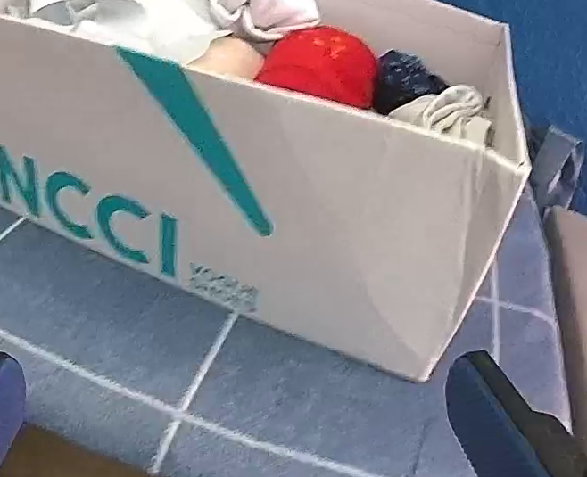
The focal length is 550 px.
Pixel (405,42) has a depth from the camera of 34.7 centimeters.
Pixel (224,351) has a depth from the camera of 22.4 centimeters.
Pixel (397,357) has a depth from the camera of 22.5 centimeters.
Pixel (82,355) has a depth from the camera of 20.4 centimeters.
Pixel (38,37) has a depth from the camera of 18.7 centimeters.
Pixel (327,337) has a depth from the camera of 23.1 centimeters.
